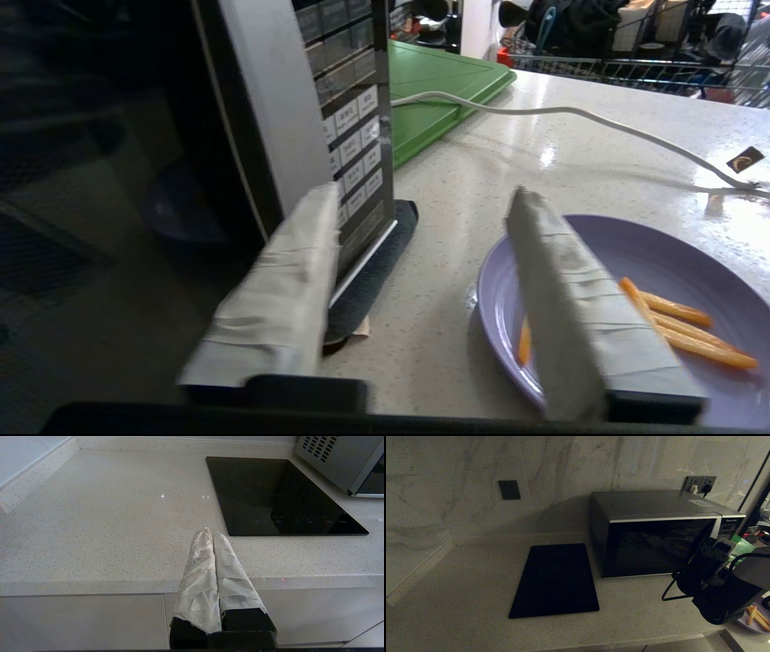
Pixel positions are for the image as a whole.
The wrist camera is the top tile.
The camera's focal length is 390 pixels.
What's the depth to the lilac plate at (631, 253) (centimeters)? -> 32.7 centimeters.
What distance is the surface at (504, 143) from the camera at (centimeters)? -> 47.8 centimeters.
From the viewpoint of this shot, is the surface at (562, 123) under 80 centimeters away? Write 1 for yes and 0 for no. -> 1
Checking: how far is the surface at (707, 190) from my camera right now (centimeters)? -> 39.7 centimeters.
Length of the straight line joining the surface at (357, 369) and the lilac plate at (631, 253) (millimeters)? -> 247 millimeters.
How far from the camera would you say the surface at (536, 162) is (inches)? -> 17.6 inches.
